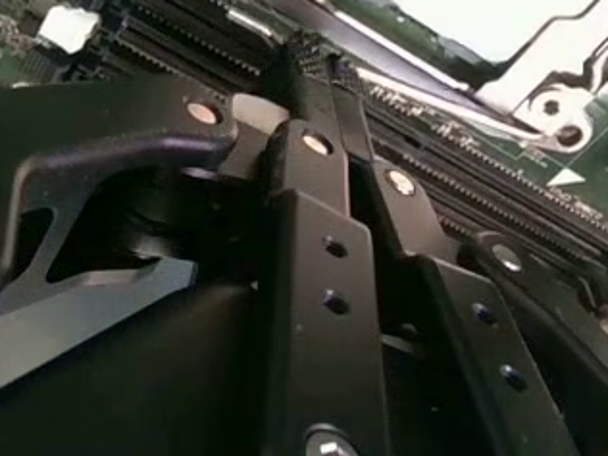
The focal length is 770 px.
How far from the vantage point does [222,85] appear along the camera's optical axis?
163mm

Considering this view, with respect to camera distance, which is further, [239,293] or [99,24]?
[99,24]

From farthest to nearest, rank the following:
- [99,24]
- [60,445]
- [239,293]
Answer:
[99,24] → [239,293] → [60,445]

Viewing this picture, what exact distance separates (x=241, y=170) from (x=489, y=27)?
0.07m

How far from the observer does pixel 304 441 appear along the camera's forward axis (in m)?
0.07

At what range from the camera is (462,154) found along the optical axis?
17.6 cm

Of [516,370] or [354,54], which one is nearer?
[516,370]

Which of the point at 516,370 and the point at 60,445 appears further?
the point at 516,370

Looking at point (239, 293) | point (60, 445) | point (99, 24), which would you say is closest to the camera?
point (60, 445)

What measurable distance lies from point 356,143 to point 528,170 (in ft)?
0.22

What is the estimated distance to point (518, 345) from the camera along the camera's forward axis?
95 mm

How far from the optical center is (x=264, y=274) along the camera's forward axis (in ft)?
0.29

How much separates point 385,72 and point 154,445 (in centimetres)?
11.3

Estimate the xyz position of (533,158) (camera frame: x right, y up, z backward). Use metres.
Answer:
(0.053, 0.016, -0.178)

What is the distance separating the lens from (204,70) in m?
0.16

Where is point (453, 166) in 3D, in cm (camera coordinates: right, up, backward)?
(3.4, 1.4, -17.7)

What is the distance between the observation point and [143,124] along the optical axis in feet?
0.33

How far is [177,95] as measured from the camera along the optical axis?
0.11 meters

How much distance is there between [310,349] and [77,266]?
4.3 centimetres

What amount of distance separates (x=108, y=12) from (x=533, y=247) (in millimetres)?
115

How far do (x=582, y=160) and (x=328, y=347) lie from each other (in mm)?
121

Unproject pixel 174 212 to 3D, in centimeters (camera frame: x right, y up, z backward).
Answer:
(-1.9, 0.2, -10.9)

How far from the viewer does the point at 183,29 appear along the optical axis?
6.02 inches
